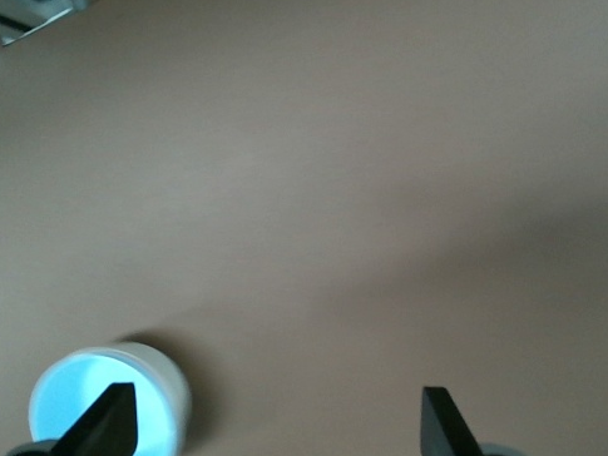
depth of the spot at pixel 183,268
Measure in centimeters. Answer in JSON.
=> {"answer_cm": 42.2}
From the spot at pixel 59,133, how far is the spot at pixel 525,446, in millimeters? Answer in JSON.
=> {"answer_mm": 475}
